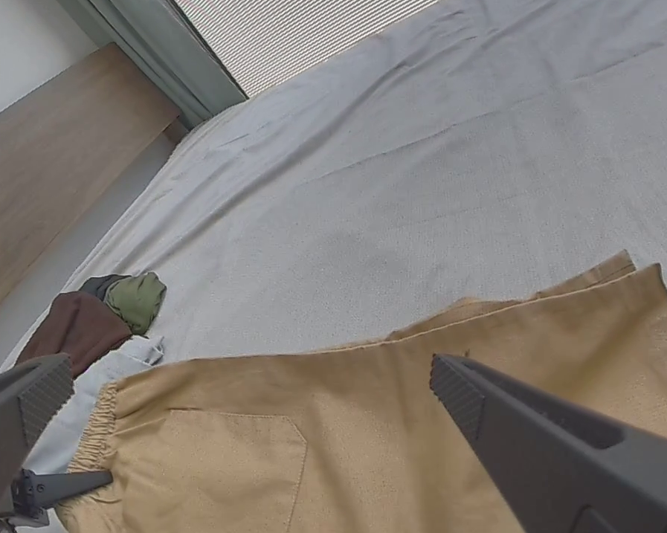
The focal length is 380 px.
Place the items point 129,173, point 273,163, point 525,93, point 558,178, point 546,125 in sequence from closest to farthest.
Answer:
point 558,178 < point 546,125 < point 525,93 < point 273,163 < point 129,173

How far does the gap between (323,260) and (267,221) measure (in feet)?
0.521

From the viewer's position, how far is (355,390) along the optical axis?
0.926 feet

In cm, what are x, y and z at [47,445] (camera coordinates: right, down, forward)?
(-33.8, 24.9, 39.7)

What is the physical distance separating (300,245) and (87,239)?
2.777 ft

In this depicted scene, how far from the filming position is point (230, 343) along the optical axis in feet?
1.373

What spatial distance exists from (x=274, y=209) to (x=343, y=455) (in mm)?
385

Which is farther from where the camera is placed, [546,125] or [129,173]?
[129,173]

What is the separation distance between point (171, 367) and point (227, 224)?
320 millimetres

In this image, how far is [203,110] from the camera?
127.3cm

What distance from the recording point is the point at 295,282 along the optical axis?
0.430 meters

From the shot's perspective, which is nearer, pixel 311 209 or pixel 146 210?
pixel 311 209

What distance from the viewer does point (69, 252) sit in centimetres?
93.3

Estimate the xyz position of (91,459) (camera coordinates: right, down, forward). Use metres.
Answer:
(-0.214, 0.195, 0.313)

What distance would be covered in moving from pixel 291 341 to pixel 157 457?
158mm

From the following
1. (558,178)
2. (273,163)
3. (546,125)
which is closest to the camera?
(558,178)

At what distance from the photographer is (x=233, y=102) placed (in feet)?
4.147

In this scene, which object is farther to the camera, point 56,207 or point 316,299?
point 56,207

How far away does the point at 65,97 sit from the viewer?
0.938 m

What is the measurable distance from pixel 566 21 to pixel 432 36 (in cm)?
30.5

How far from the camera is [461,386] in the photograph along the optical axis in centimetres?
10.0

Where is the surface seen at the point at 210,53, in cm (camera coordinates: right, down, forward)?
(-42.1, -74.1, 116.6)

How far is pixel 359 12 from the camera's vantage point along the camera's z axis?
1025mm
